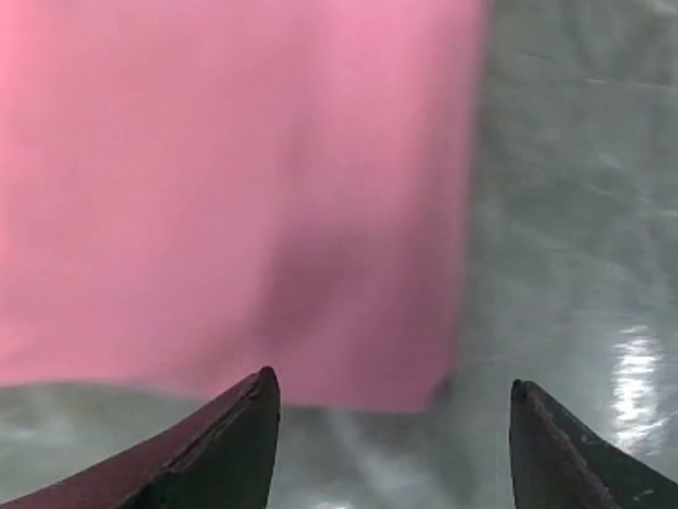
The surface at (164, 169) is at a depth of 20.9cm.
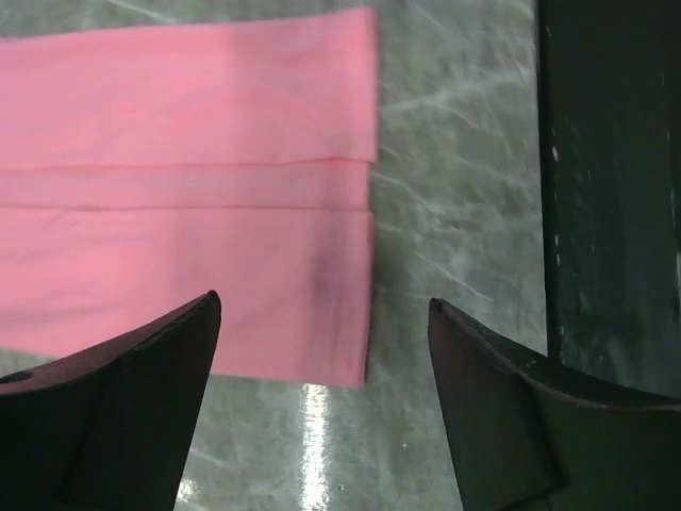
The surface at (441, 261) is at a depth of 24.9cm.
